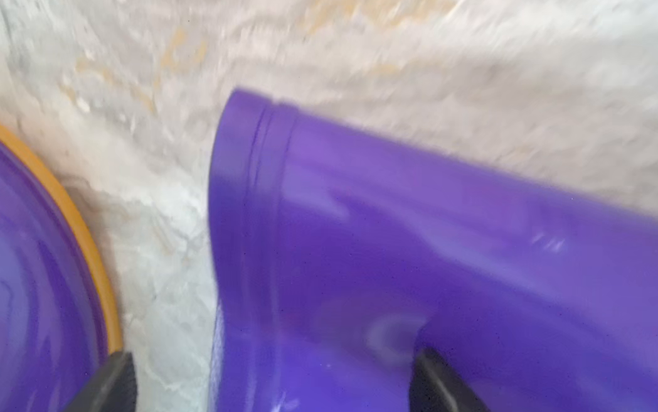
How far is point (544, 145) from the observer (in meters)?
0.141

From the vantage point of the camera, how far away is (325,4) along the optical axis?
0.441 feet

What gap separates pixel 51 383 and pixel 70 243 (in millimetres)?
37

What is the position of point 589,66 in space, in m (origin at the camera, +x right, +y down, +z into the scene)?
(0.080, -0.042, 0.138)

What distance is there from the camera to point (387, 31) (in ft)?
0.446

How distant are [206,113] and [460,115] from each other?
0.085 meters

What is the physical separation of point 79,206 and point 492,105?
0.146 m

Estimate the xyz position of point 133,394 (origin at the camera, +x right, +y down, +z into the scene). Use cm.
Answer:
(-4.5, 4.0, 9.9)

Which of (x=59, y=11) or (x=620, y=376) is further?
(x=59, y=11)

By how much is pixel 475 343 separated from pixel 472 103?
0.236ft

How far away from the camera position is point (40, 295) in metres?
0.121

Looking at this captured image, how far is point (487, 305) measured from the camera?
95mm

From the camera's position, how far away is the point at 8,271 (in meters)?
0.117

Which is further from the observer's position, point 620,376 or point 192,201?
point 192,201

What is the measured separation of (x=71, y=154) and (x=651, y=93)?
192 mm

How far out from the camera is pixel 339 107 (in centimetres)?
13.9

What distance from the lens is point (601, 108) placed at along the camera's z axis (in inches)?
5.49

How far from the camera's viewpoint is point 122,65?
0.449 ft

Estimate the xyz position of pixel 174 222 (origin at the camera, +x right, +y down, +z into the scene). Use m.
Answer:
(-0.055, 0.005, 0.144)

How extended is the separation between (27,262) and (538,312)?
0.438 ft
